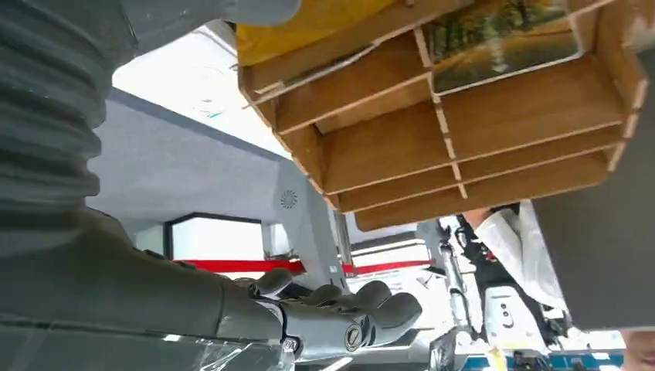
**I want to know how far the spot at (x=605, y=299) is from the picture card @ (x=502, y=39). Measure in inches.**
around 9.2in

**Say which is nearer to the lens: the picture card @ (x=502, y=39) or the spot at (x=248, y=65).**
the picture card @ (x=502, y=39)

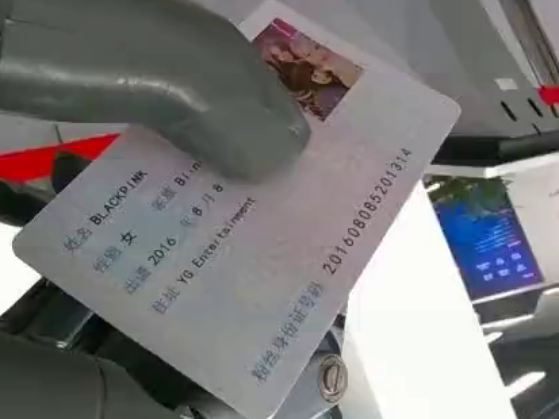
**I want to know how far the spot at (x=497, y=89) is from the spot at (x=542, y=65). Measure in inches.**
around 22.1in

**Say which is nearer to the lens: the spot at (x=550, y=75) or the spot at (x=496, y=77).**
the spot at (x=496, y=77)

